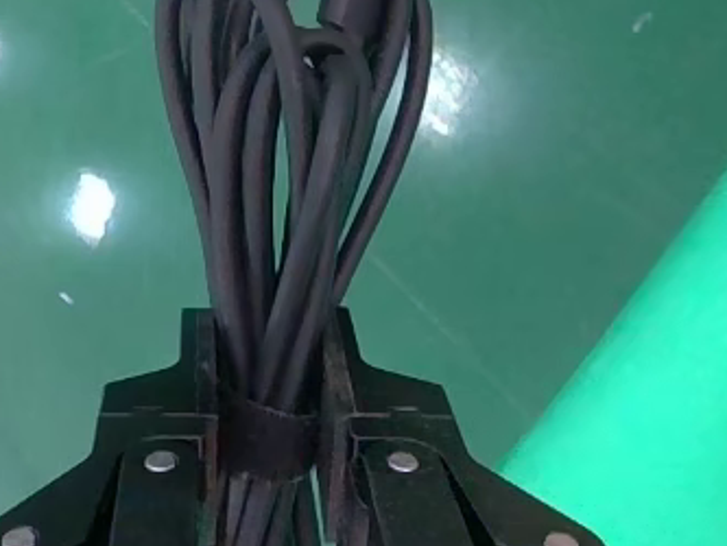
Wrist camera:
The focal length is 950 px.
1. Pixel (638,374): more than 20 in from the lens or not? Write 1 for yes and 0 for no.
0
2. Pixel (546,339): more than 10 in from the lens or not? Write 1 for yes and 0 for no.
1
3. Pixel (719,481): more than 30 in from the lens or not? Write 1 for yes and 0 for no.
0
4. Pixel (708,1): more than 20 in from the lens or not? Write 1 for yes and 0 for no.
0
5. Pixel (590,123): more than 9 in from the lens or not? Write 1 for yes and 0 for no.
1
